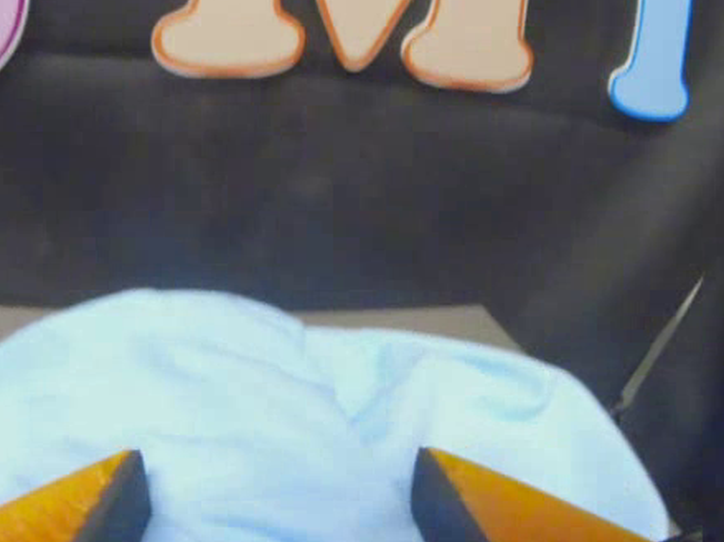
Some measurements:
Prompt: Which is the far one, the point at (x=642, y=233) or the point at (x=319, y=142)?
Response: Farther: the point at (x=642, y=233)

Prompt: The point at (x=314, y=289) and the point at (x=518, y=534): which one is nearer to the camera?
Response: That's the point at (x=518, y=534).

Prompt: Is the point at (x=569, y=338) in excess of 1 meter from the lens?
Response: no

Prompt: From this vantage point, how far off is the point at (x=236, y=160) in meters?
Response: 0.412 meters or so.

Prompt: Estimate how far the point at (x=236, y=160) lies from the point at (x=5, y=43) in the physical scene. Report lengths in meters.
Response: My estimate is 0.217 meters.

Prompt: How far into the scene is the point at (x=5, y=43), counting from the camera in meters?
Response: It's about 0.304 meters away.

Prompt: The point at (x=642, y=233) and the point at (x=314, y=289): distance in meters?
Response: roughly 0.428 meters

